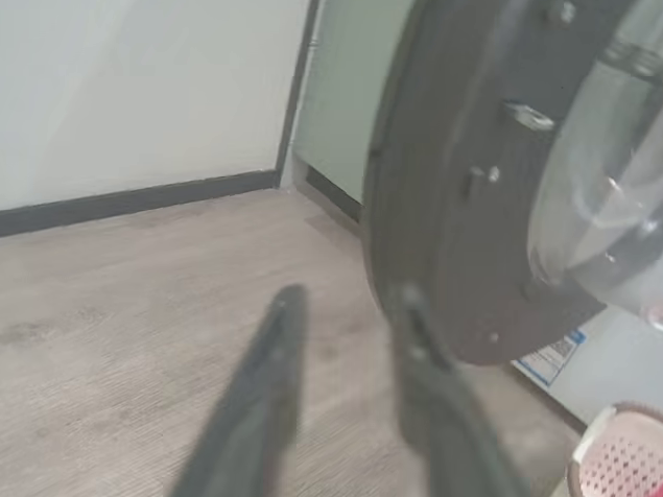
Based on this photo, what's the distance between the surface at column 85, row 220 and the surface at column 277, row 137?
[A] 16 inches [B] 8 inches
A
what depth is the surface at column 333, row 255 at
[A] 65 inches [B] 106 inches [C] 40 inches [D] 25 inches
C
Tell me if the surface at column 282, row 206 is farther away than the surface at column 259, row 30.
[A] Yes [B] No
A
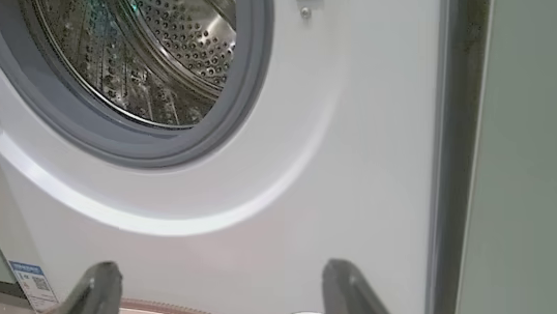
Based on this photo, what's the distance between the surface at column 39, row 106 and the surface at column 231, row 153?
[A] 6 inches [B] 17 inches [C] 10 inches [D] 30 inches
C
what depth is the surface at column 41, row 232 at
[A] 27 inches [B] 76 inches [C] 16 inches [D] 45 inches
A
